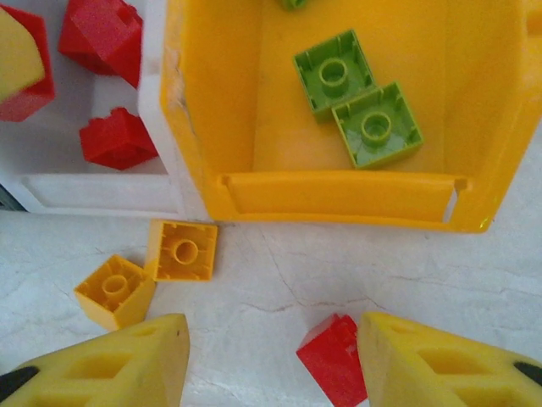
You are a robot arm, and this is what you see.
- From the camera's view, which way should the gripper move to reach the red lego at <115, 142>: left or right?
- left
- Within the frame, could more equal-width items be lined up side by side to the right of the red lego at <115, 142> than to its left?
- yes
